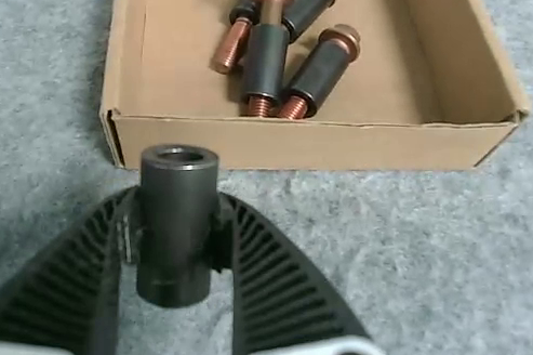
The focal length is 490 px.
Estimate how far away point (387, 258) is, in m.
0.185
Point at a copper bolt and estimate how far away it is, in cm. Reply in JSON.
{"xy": [231, 47], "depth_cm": 23.8}
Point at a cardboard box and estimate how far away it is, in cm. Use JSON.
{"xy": [431, 95], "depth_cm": 23.4}
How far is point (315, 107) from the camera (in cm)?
21.5
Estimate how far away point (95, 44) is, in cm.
25.0
